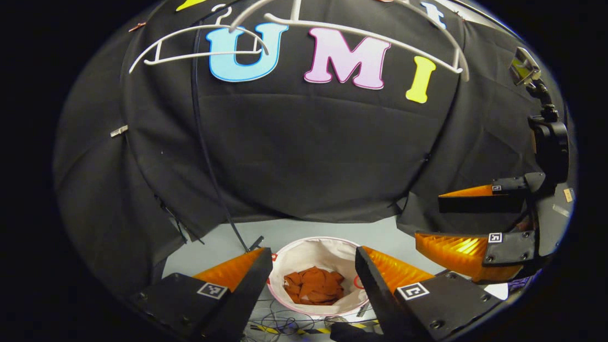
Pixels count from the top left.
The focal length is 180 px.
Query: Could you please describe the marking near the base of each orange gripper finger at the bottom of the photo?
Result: Each one has a small black-and-white square marker.
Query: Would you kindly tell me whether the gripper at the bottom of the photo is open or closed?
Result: It is open.
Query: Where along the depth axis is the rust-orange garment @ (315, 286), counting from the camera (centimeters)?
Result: About 72.4 centimetres
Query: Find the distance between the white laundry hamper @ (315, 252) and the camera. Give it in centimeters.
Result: About 75.1 centimetres
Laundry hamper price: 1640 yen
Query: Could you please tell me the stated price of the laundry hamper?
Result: 1640 yen
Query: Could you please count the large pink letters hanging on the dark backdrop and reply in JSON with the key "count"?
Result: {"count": 1}
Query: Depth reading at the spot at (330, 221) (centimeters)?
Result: About 128.5 centimetres
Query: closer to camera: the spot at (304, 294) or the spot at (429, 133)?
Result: The spot at (304, 294)
